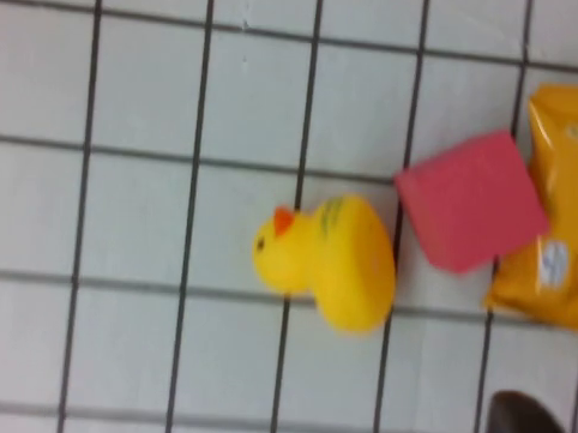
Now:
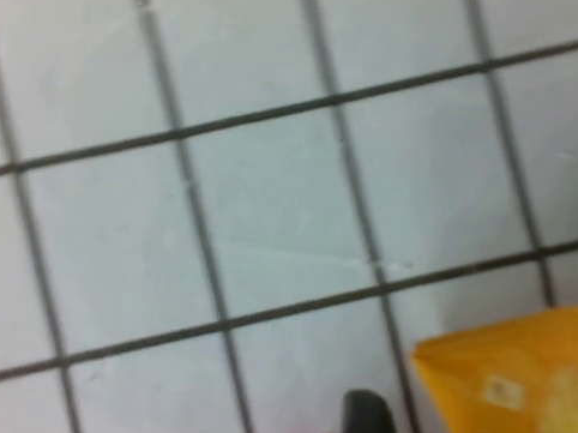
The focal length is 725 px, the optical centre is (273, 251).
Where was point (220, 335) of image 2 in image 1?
[415, 57]
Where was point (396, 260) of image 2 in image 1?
[538, 48]
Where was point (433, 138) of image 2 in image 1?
out of view
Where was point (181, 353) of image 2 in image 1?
[389, 60]
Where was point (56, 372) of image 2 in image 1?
[310, 46]
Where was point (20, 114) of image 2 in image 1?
out of view
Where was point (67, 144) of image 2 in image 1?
out of view
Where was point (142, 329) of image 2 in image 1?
[370, 36]
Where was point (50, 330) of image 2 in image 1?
[316, 17]
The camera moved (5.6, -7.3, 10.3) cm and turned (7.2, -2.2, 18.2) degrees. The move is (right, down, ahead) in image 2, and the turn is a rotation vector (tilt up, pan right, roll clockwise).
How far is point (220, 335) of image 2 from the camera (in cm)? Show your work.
Match in image 1: (415, 57)
Lens distortion: small
Without the rotation = (415, 57) rotated by (-7.2, 2.2, -18.2) degrees = (387, 112)
Disparity in y = 112 − 335 = -223 px
Pixels from centre = 112 − 251 = -139 px
Depth = (focal length × move down − pixels from centre × move ahead) / disparity = (725 × (-7.3) − (-139) × 10.3) / (-223) = (-5292.5 − (-1431.7)) / (-223) = -3860.8 / (-223) = 17.3 cm
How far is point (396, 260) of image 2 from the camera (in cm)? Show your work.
Match in image 1: (538, 48)
Lens distortion: small
Without the rotation = (538, 48) rotated by (-7.2, 2.2, -18.2) degrees = (499, 65)
Disparity in y = 65 − 260 = -195 px
Pixels from centre = 65 − 251 = -186 px
Depth = (focal length × move down − pixels from centre × move ahead) / disparity = (725 × (-7.3) − (-186) × 10.3) / (-195) = (-5292.5 − (-1915.8)) / (-195) = -3376.7 / (-195) = 17.3 cm
